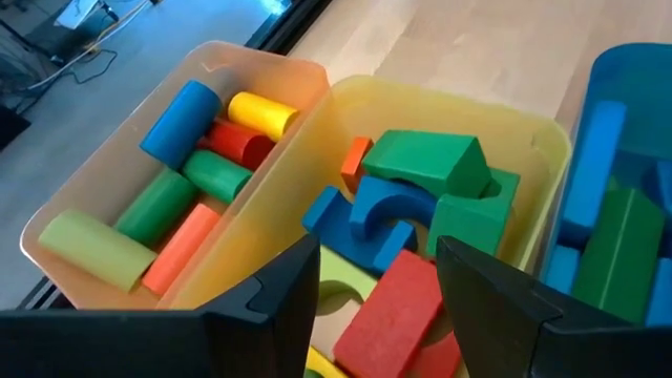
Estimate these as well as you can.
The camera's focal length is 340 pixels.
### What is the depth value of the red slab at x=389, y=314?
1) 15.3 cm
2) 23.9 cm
1) 15.3 cm

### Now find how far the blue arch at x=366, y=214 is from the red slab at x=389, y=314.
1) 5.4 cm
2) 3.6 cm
1) 5.4 cm

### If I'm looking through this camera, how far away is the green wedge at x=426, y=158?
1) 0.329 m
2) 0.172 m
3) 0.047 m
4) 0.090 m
2) 0.172 m

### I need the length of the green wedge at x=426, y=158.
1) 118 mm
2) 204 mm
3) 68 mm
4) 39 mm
3) 68 mm

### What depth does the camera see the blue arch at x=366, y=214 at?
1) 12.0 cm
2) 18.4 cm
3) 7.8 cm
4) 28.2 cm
2) 18.4 cm

